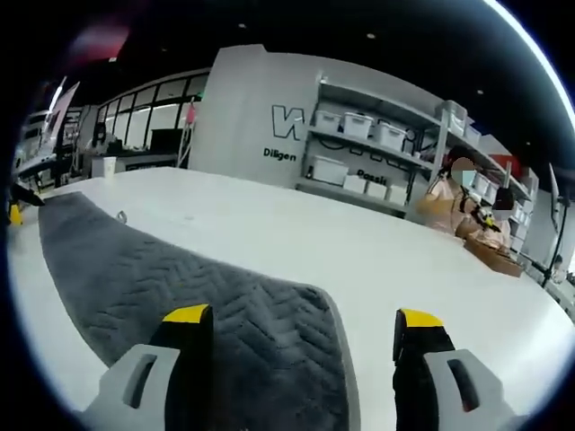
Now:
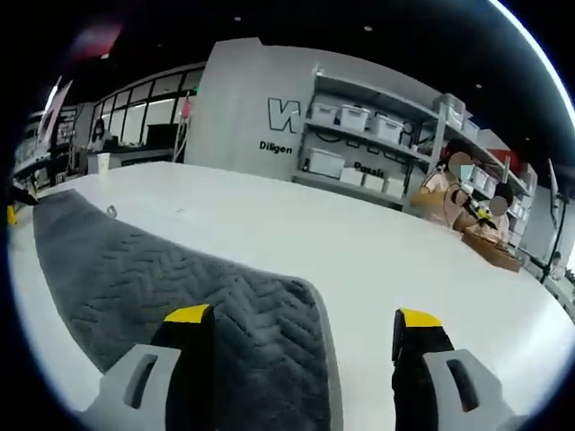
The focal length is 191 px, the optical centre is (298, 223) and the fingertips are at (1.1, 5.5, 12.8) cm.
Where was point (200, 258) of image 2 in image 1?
[218, 266]
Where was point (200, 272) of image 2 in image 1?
[219, 280]
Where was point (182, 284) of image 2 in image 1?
[202, 292]
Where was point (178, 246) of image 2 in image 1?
[193, 254]
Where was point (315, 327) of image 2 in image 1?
[331, 330]
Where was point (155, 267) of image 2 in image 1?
[172, 274]
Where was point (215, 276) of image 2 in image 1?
[233, 284]
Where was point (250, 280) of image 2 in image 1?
[267, 288]
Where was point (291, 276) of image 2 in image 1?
[305, 284]
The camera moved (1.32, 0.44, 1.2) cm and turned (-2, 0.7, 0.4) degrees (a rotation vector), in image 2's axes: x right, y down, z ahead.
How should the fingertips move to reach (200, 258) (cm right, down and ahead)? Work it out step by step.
In image 1: (218, 266)
Lens distortion: too large to triangulate
Estimated depth ≈ 18.6 cm
Right of the camera ≈ -10.6 cm
Down from the camera ≈ 3.8 cm
Offset = (right, down, depth) - fingertips = (-10.6, 3.8, 18.6) - (1.1, 5.5, 12.8) = (-11.7, -1.7, 5.8) cm
Between the fingers? no
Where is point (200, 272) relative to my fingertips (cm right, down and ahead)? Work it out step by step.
In image 1: (219, 280)
Lens distortion: too large to triangulate
Estimated depth ≈ 16.4 cm
Right of the camera ≈ -9.5 cm
Down from the camera ≈ 4.8 cm
Offset = (right, down, depth) - fingertips = (-9.5, 4.8, 16.4) - (1.1, 5.5, 12.8) = (-10.6, -0.7, 3.6) cm
Between the fingers? no
